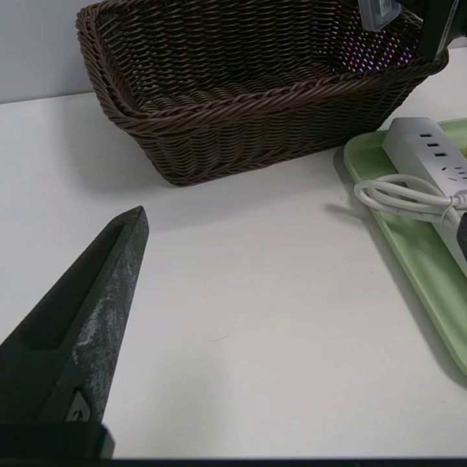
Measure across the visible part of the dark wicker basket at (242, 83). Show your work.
Real size ≈ 26.3 cm
Opposite edges: (96, 92), (409, 92)
Apparent size = 409 − 96 = 313 px
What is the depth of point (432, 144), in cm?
37.8
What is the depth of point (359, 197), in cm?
34.7
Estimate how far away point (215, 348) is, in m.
0.287
